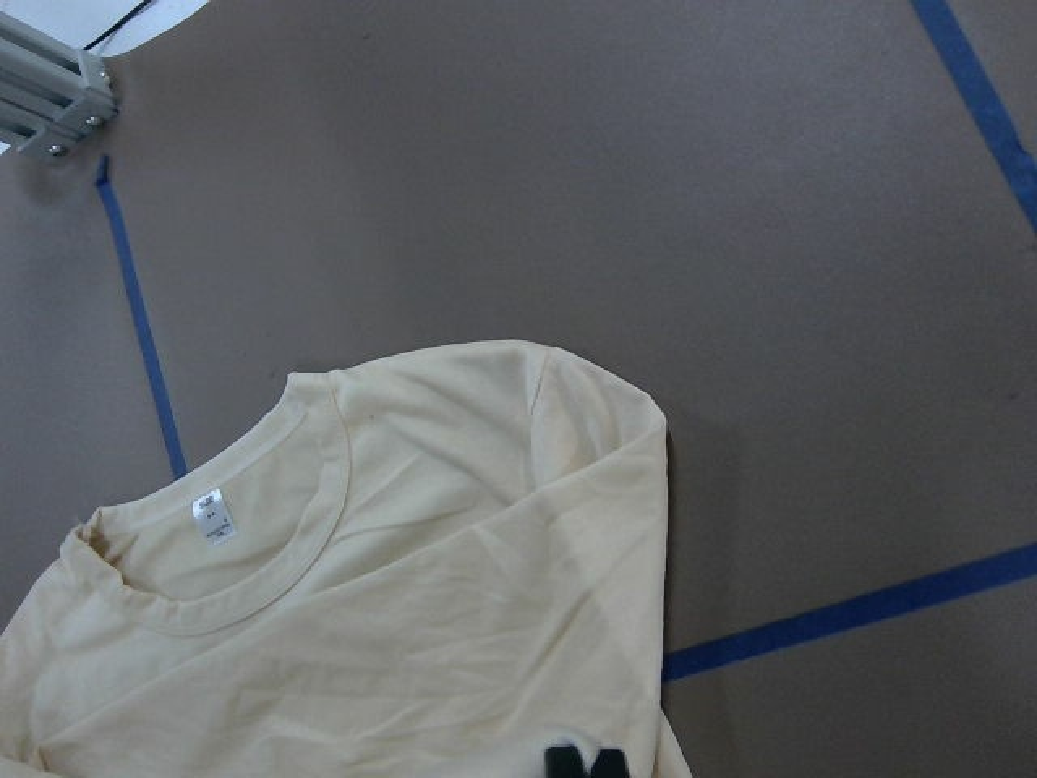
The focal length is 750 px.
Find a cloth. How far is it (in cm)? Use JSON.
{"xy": [423, 587], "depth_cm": 32.3}
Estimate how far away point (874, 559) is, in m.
0.27
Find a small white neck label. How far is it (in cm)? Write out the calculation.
Position in the image: (214, 522)
Endpoints: (203, 495), (222, 542)
Apparent span = sqrt((222 - 203)^2 + (542 - 495)^2) = 51 px
Physical span: about 2.6 cm
Depth = focal length * physical span / apparent span = 750 * 2.6 / 51 = 38.2 cm
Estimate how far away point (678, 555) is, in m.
0.30
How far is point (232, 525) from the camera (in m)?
0.38
